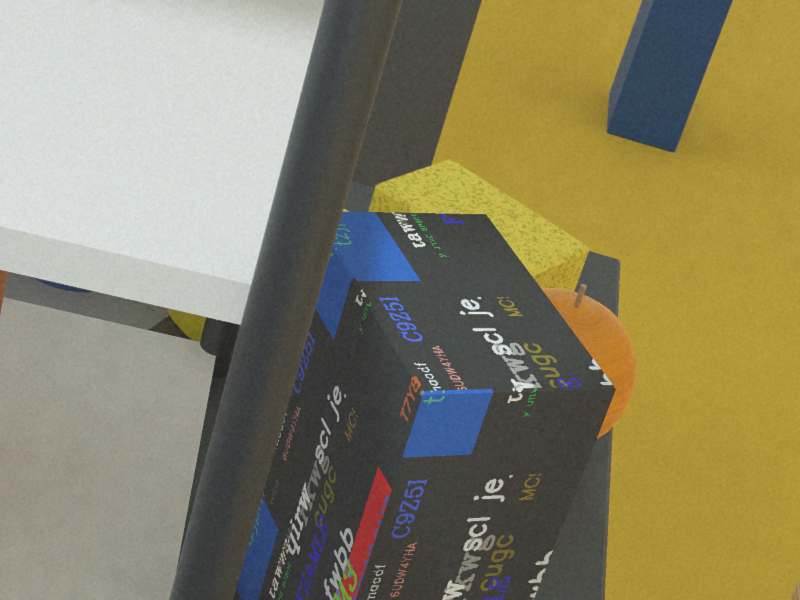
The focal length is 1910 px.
1. how far away is the surface at column 266, row 168 from the camera in this shot
It's roughly 45.0 cm from the lens.
2. So how far is the surface at column 641, row 262 from the surface at column 518, row 369?
I get 236.8 cm.
3. The box at column 425, row 423 and the surface at column 595, row 430: distance?
Roughly 5.8 cm in a straight line.
4. What's the depth to the box at column 425, row 423?
53.7 cm or so.
5. Depth reading at the surface at column 279, row 549?
It's roughly 62.2 cm from the lens.
